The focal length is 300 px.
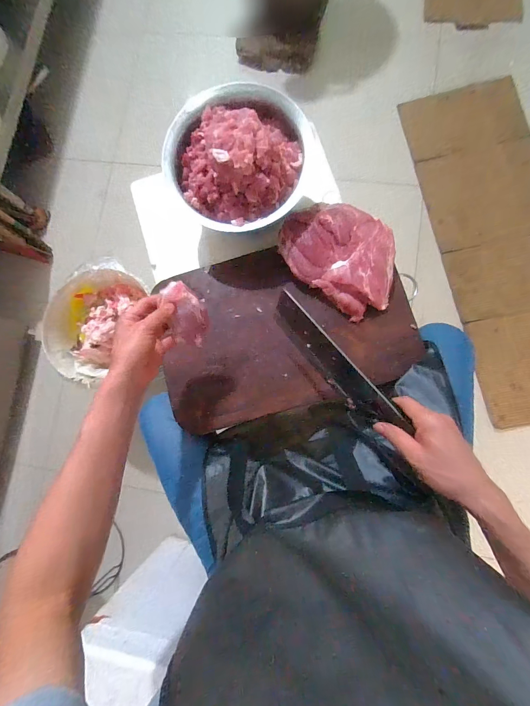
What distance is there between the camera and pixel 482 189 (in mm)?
957

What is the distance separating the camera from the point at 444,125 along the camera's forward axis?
42.78 inches

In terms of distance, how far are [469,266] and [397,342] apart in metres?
0.699

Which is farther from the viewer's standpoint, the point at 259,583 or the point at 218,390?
the point at 218,390

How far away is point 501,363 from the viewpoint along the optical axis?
102.1 centimetres

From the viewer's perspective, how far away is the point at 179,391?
1.952 ft

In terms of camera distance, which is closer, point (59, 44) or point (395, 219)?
point (395, 219)

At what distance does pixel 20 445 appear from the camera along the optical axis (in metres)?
1.126

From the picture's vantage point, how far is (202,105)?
55.6cm

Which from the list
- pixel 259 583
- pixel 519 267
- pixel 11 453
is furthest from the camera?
pixel 11 453

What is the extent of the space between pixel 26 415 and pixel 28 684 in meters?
1.089

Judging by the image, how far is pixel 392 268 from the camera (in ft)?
1.826

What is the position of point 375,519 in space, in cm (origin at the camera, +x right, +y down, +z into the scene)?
(12.2, 18.4, 33.7)

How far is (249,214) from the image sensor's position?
1.800 feet

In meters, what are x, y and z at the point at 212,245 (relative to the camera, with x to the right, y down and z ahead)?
(-0.116, -0.237, 0.670)

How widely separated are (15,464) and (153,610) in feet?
2.715

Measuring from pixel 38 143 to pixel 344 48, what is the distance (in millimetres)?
1291

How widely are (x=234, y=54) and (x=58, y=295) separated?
1.208m

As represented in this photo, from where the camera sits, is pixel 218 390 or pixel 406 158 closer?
pixel 218 390

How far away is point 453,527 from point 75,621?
391 millimetres

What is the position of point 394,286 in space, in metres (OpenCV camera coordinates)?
(0.247, -0.126, 0.579)

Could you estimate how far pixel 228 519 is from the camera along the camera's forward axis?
488mm

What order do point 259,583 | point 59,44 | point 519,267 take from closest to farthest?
1. point 259,583
2. point 519,267
3. point 59,44
